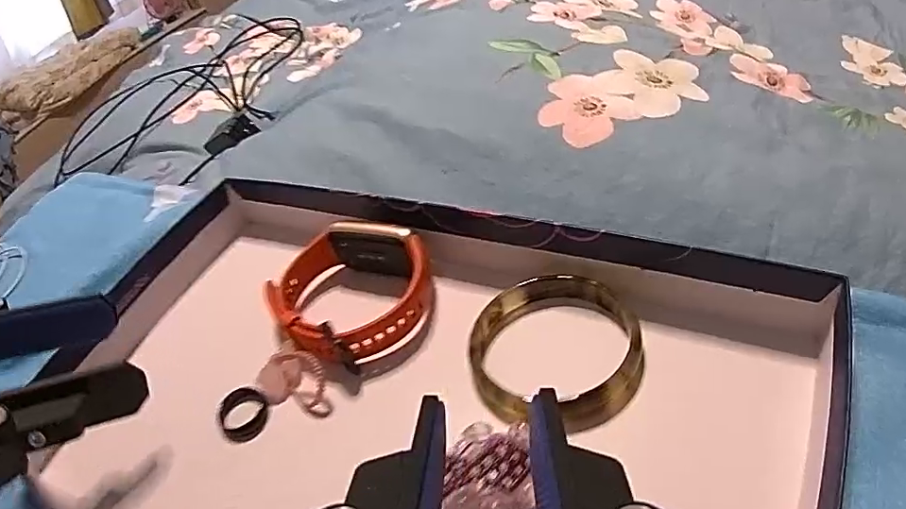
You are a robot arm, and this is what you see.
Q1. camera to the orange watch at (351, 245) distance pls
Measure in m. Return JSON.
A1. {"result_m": 0.248}

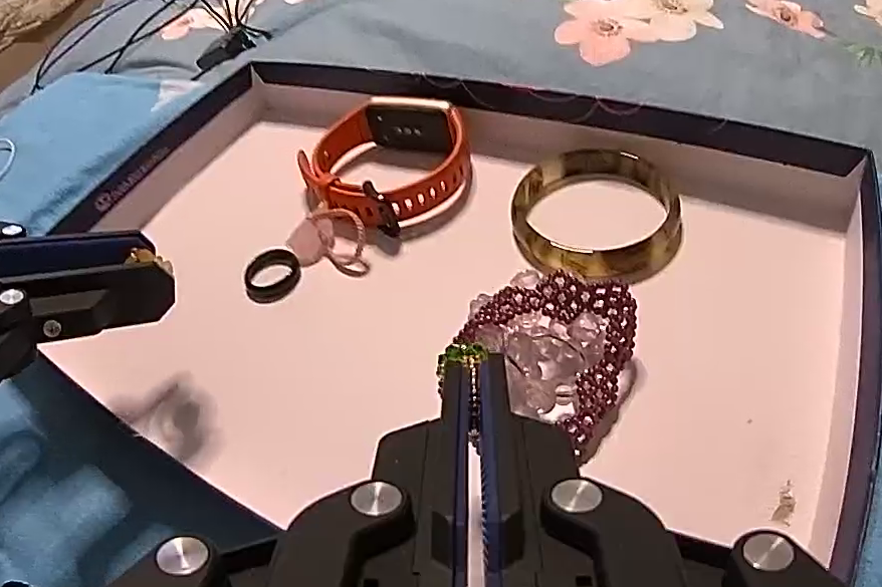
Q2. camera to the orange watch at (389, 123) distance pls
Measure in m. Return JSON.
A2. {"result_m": 0.267}

